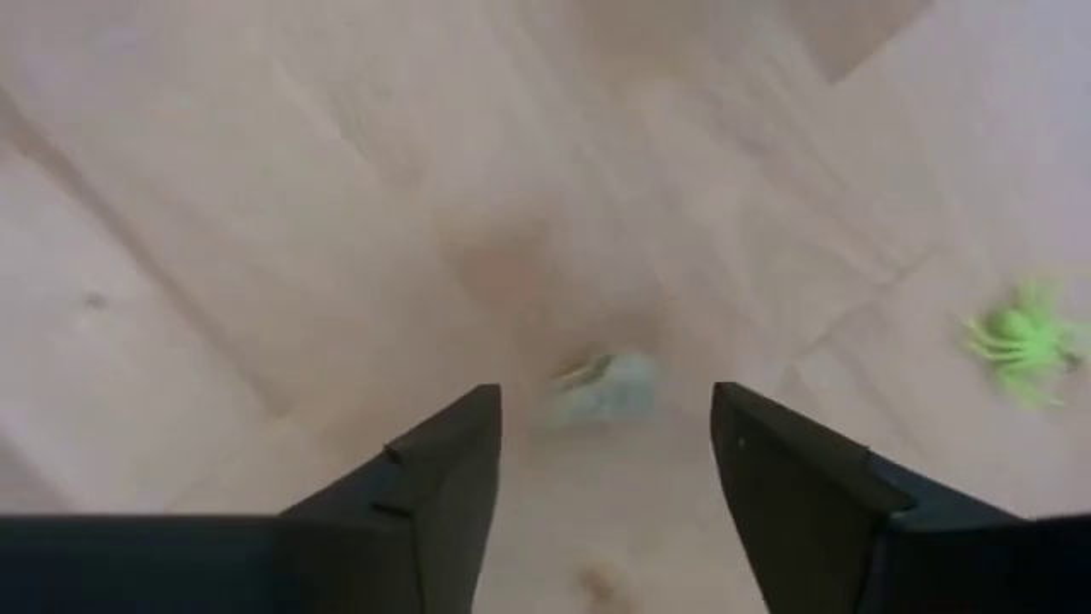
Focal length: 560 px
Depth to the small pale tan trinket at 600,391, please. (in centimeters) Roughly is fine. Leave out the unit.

13

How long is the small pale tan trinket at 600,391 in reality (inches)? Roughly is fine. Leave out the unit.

1

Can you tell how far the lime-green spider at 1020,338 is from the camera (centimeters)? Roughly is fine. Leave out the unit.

14

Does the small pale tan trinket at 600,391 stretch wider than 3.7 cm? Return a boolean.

false

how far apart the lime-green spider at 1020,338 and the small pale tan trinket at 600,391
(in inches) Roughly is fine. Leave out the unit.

4

